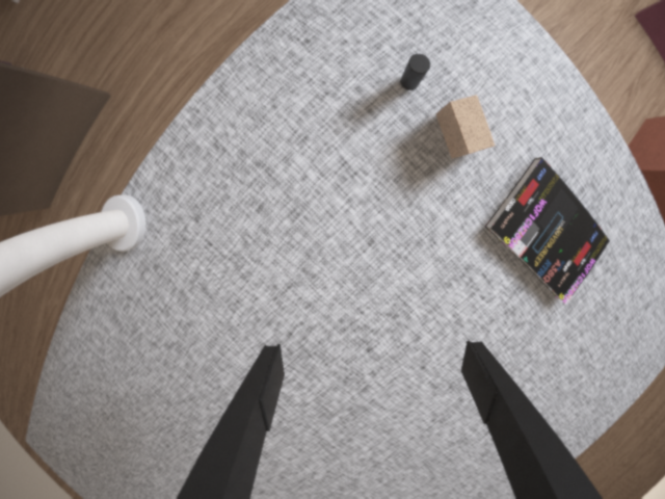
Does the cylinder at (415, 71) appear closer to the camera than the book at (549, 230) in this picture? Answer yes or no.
Yes

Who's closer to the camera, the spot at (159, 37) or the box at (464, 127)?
the box at (464, 127)

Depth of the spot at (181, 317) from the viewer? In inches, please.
Somewhere near 19.3 in.

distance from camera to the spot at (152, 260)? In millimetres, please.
Its depth is about 474 mm.

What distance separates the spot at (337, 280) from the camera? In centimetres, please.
It's 45.9 cm away.

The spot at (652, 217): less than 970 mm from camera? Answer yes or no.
Yes

